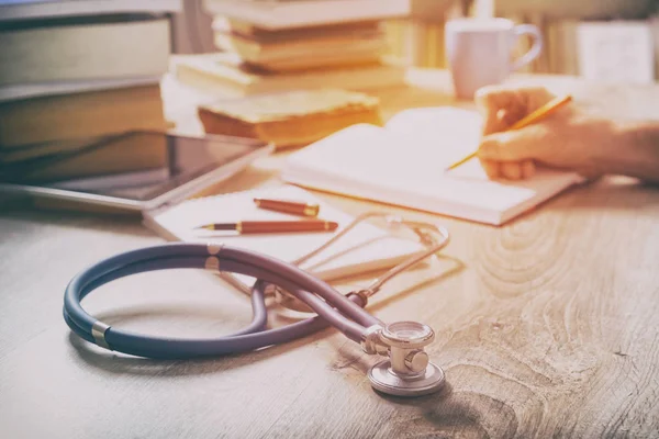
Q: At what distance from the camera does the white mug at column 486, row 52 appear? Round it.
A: 1.56 meters
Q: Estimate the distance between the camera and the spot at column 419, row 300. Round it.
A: 0.98 meters
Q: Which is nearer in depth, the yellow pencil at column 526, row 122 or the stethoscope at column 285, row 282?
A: The stethoscope
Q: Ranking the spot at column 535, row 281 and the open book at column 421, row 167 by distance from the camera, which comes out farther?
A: The open book at column 421, row 167
